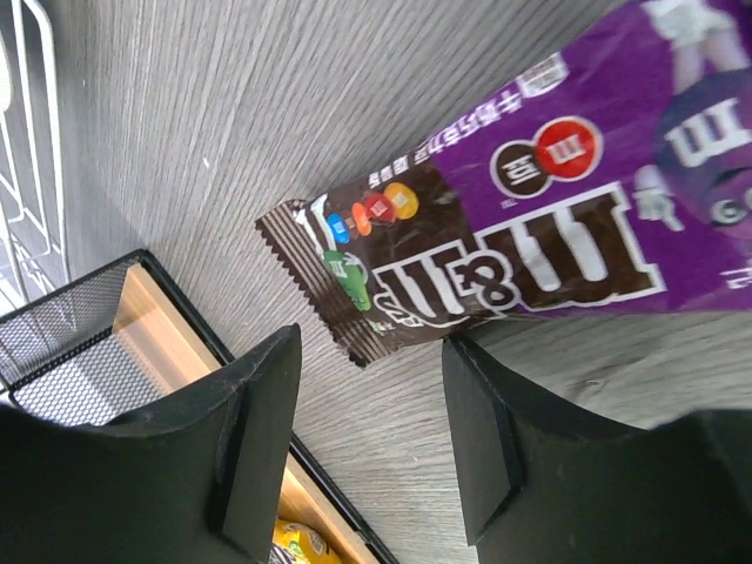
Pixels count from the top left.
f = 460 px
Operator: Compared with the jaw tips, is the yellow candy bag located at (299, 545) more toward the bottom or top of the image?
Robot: bottom
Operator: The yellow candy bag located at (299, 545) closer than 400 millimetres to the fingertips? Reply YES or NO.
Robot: YES
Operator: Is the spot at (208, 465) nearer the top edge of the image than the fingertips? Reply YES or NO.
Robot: NO
